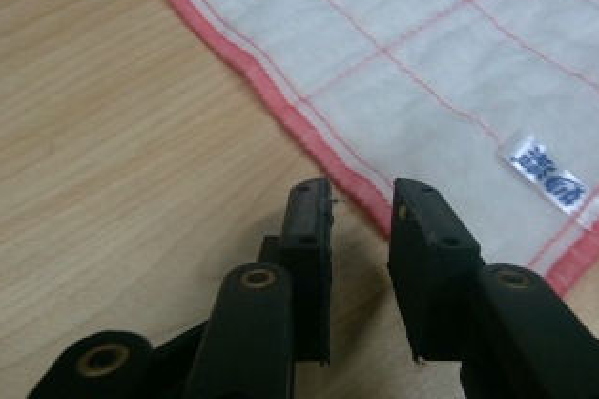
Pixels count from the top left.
Q1. I need the length of the small blue-printed label.
A1. approximately 3.0 centimetres

Q2. Find the depth of the small blue-printed label.
A2. approximately 13.3 centimetres

